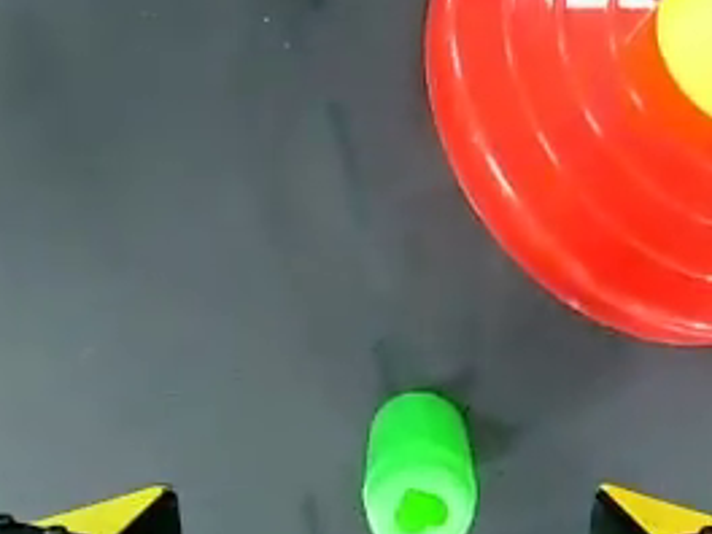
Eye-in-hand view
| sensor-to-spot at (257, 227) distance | 16.6 cm |
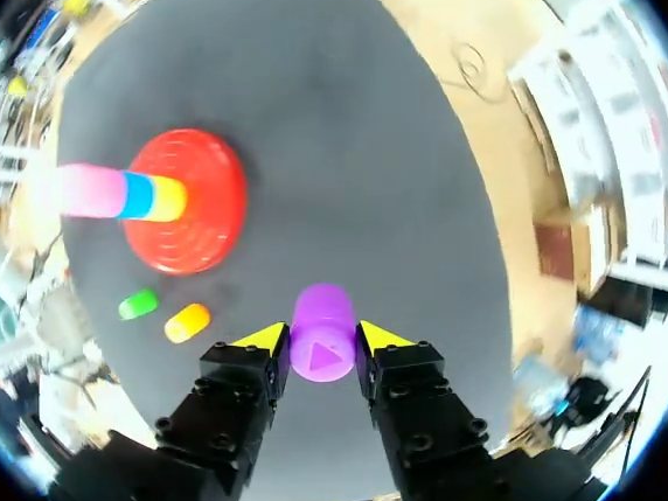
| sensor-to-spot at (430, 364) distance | 7.8 cm |
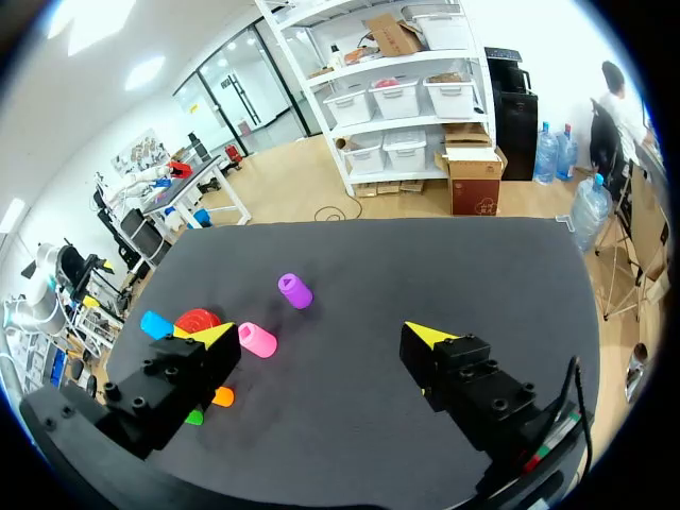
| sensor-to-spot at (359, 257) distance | 37.3 cm |
